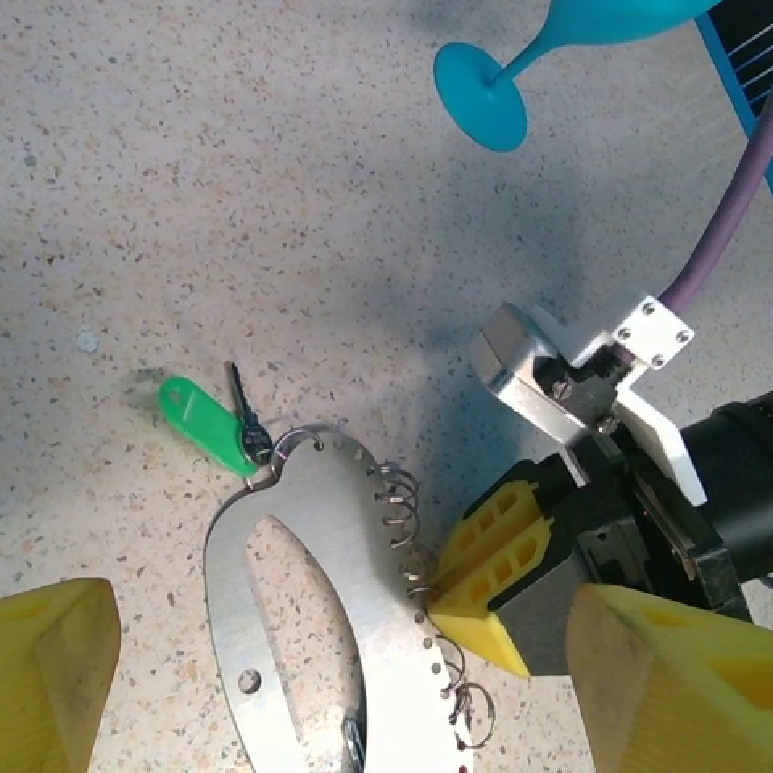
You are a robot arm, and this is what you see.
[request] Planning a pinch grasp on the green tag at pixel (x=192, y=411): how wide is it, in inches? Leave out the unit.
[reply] 0.7
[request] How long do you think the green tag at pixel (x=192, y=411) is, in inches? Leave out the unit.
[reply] 1.5
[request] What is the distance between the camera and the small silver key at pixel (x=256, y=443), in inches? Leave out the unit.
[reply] 9.4
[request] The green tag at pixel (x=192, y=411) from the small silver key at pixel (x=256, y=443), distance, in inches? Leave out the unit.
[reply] 1.1
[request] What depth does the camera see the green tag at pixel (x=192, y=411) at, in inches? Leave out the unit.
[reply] 8.8
